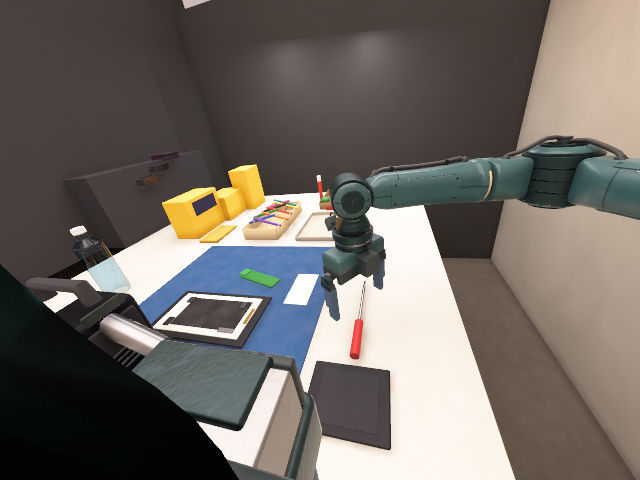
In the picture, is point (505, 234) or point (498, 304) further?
point (505, 234)

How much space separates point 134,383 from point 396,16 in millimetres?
1821

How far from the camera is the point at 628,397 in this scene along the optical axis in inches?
30.24

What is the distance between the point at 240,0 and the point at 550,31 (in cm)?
166.4

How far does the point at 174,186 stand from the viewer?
1281mm

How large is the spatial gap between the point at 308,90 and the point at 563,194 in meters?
1.603

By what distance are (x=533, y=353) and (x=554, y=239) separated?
0.550 m

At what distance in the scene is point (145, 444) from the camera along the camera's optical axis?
0.052 ft

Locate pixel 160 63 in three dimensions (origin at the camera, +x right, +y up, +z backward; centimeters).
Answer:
(-97.4, 107.8, -145.3)

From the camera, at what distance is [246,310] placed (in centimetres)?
56.4

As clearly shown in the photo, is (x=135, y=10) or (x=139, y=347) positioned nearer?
(x=139, y=347)

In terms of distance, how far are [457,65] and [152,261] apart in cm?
180.4

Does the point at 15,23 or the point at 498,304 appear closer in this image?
the point at 15,23

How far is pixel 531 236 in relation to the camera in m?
1.292

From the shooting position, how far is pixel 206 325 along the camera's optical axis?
53.8 cm

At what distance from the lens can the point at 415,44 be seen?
4.361ft

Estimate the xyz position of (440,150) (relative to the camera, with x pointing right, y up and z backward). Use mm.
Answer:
(784, 582, -1547)

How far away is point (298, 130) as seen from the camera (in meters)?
1.705

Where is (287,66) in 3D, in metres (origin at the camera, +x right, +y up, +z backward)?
(-0.209, 1.117, -1.532)

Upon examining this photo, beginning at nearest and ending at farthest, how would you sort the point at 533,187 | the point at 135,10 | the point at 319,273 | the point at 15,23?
1. the point at 533,187
2. the point at 319,273
3. the point at 15,23
4. the point at 135,10

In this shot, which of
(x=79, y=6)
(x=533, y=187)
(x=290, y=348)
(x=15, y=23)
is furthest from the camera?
(x=79, y=6)

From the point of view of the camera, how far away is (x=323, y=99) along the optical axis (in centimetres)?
157.2

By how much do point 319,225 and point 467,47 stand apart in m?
1.301
